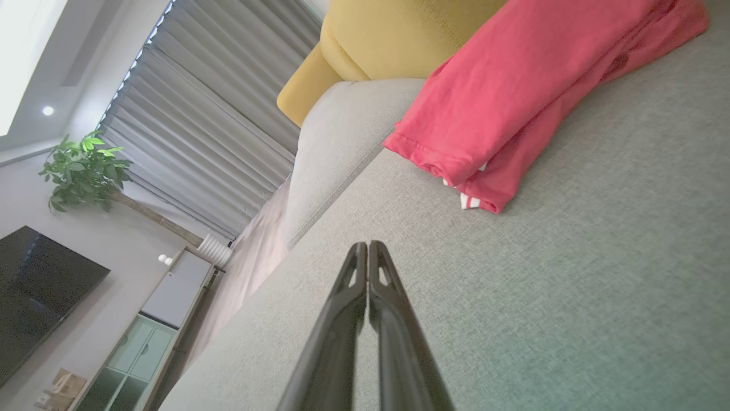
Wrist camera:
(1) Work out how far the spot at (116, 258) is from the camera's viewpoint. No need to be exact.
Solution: Close to 2.65 m.
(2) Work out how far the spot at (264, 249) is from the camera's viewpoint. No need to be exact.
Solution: Close to 2.36 m.
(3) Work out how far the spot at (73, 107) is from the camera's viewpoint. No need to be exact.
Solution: Close to 3.07 m.
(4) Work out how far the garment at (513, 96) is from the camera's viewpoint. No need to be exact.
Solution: Close to 0.18 m.
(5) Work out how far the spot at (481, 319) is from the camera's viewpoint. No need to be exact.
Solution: Close to 0.16 m.
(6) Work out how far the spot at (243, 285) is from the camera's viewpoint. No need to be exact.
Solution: Close to 2.20 m.
